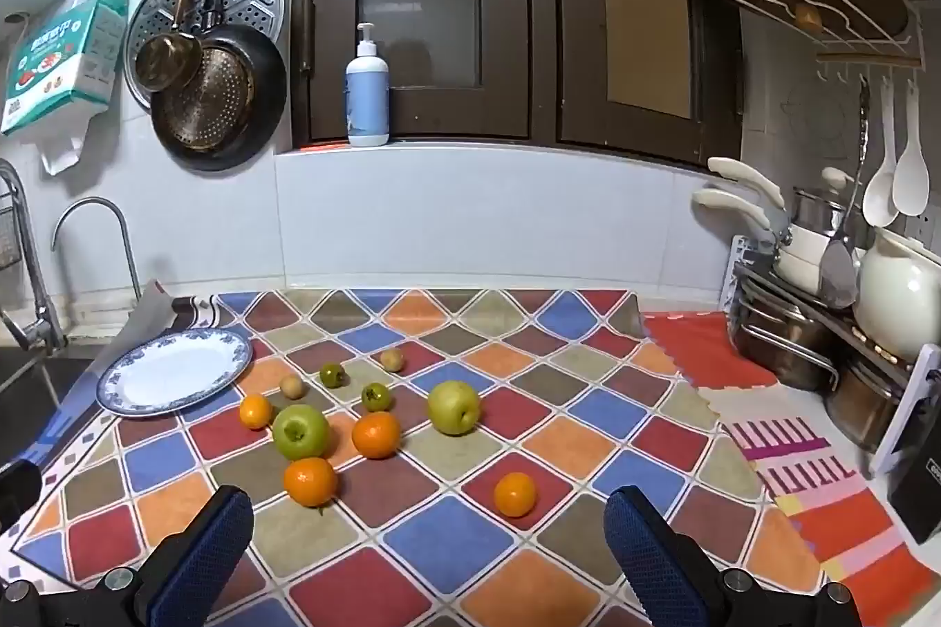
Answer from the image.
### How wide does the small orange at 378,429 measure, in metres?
Roughly 0.040 m

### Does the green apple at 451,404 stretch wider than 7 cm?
No

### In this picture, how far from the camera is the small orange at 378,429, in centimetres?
Roughly 34.4 cm

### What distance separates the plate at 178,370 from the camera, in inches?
Roughly 18.9 in

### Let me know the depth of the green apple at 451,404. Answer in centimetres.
Roughly 36.5 cm

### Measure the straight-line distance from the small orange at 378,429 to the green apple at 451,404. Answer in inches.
Roughly 2.6 in

